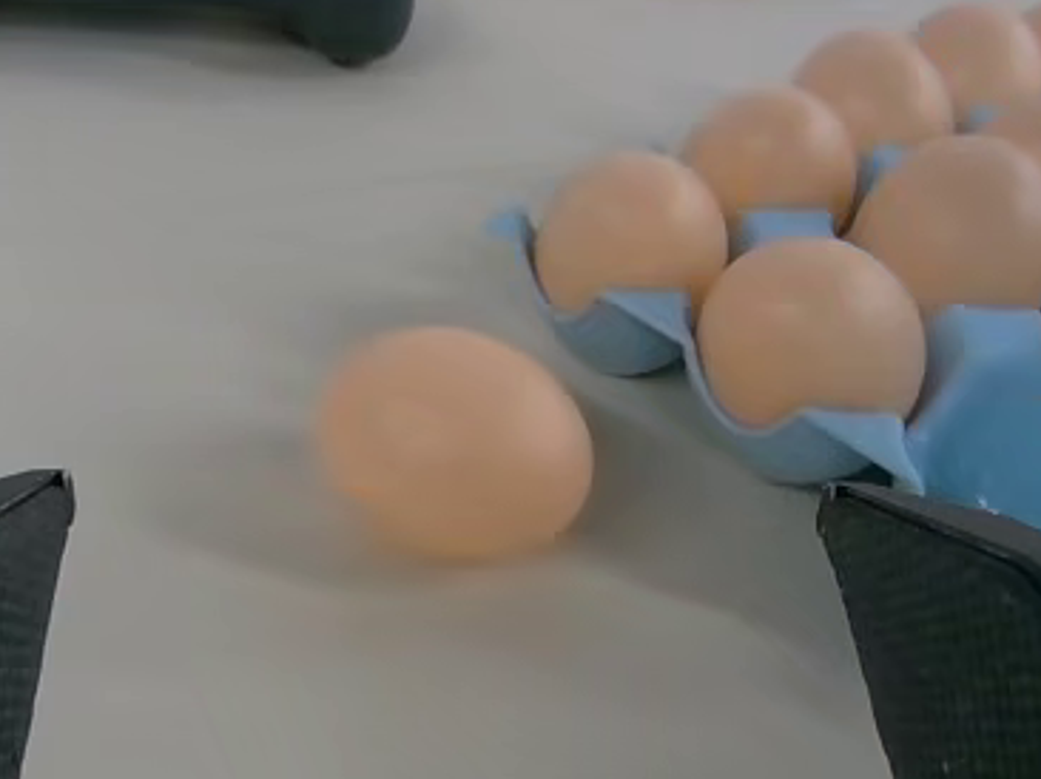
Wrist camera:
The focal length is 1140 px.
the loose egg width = 4.6 centimetres
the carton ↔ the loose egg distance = 9.8 centimetres
